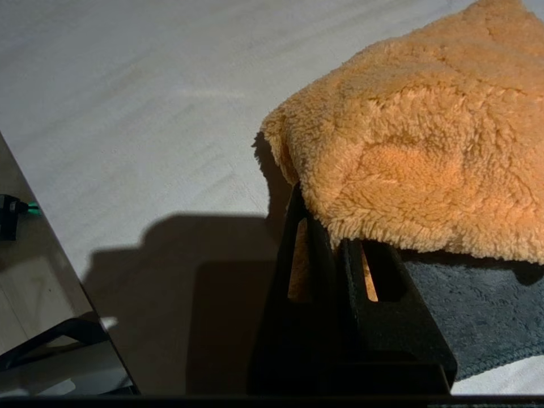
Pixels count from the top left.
Prompt: How far back from the lens is the spot at (94, 365)?
Response: Around 62.8cm.

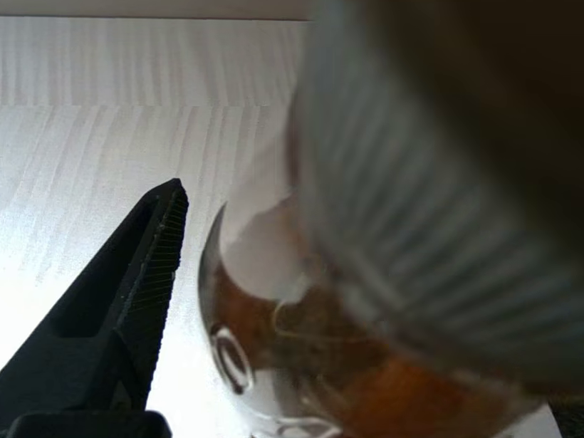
Prompt: How far back from the lens is the spot at (78, 10)?
Response: Around 28.1cm.

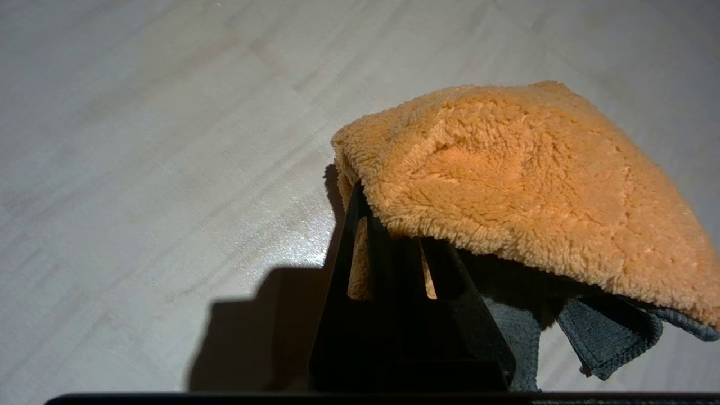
Prompt: How far back from the lens is the spot at (690, 113)?
Response: Around 21.6cm.

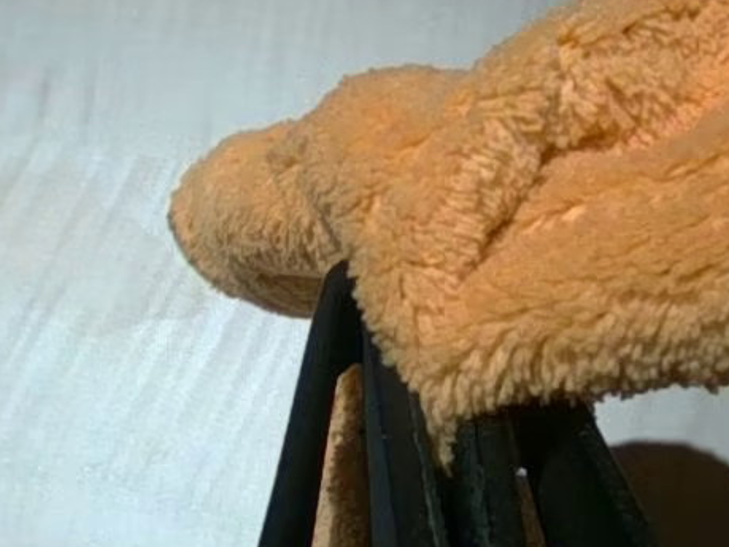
Prompt: How far back from the lens is the spot at (89, 42)?
Response: Around 44.8cm.

